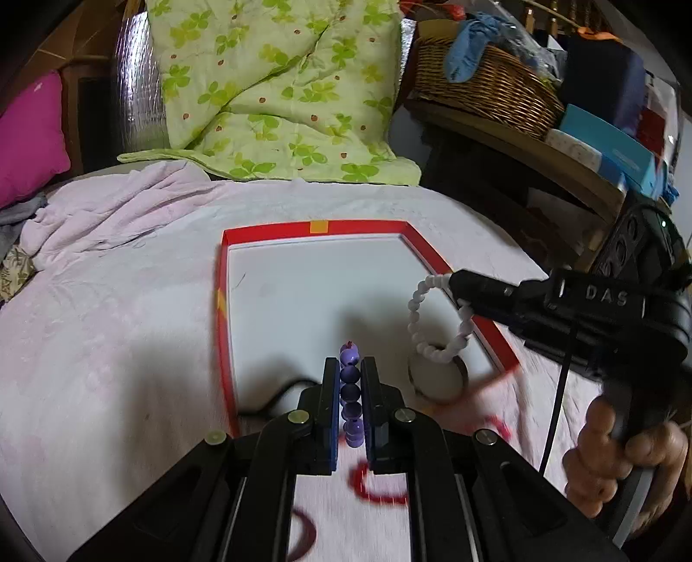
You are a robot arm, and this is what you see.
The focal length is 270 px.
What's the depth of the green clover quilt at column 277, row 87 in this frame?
It's roughly 57.6cm from the lens.
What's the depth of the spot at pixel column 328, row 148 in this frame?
It's roughly 64.7cm from the lens.
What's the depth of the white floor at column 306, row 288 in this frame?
It's roughly 28.2cm from the lens.
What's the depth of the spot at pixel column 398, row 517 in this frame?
It's roughly 13.8cm from the lens.
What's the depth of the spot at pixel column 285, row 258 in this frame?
It's roughly 31.2cm from the lens.
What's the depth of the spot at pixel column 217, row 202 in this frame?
It's roughly 42.8cm from the lens.
